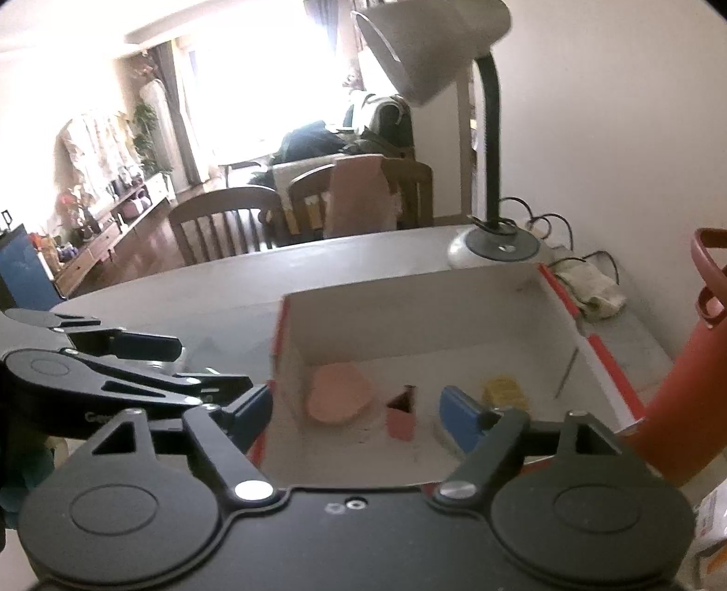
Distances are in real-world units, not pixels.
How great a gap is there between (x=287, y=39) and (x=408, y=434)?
4.82 metres

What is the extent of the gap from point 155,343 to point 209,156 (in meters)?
5.02

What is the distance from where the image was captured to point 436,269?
52.7cm

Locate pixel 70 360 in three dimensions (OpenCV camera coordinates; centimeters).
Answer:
(-11.9, 2.5, 10.1)

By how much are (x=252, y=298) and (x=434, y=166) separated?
1757mm

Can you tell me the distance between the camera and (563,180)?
0.58 metres

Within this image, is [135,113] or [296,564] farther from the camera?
[135,113]

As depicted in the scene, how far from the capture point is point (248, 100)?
154.64 inches

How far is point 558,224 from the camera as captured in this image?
0.61m

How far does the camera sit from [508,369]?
1.139 feet

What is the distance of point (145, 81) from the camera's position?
3240mm

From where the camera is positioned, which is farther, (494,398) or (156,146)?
(156,146)

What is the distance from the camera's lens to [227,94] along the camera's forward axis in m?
3.84

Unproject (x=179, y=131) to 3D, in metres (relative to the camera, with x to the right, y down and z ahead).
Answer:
(-2.461, -2.242, 3.821)

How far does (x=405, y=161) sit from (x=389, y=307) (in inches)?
29.62

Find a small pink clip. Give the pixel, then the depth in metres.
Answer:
[402, 418], 0.278 metres

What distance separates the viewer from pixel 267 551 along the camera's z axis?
0.04m

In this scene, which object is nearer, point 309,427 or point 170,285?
point 309,427

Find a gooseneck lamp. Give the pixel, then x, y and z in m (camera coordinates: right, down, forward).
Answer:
(492, 247), at (0.197, -0.075, 0.499)
